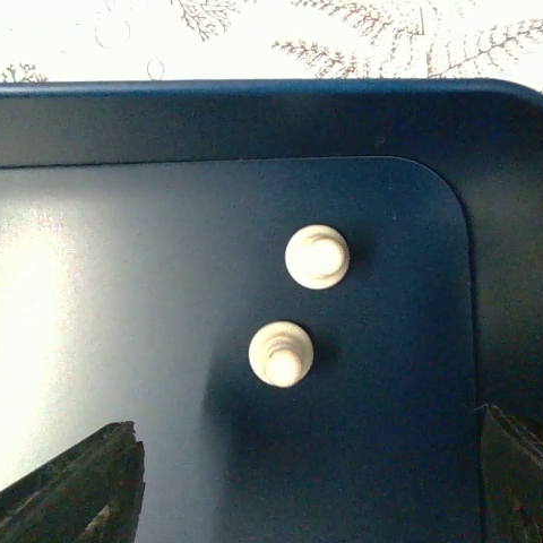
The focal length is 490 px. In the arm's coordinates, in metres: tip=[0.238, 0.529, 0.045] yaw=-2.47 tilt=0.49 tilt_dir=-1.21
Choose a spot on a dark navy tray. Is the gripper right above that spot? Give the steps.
Dark navy tray: at (66, 220)
Going straight down, the gripper lands at: (305, 410)
Offset right in the picture ≈ -0.058 m
Offset up in the picture ≈ 0.049 m
Picture right, in the arm's axes = (cos(yaw), sin(yaw)) = (cos(-2.47), sin(-2.47)) = (-0.783, -0.622)
Picture up, in the arm's axes = (-sin(yaw), cos(yaw)) = (0.622, -0.783)
Move = offset right * picture right + offset up * picture up = -0.058 * (-0.783, -0.622) + 0.049 * (0.622, -0.783) = (0.076, -0.002) m
Target = tip + move = (0.238, 0.529) + (0.076, -0.002) = (0.314, 0.527) m
Distance to move = sqrt(0.076^2 + (-0.002)^2) = 0.076 m
Lined up (within 0.02 m)? 0.076 >= 0.02, so no
